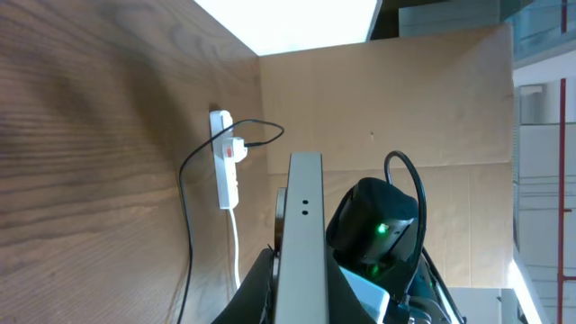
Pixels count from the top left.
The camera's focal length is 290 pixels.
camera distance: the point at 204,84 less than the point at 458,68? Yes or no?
yes

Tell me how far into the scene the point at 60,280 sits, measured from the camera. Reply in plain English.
That's 263 millimeters.

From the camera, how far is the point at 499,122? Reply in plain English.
That's 851 millimeters.

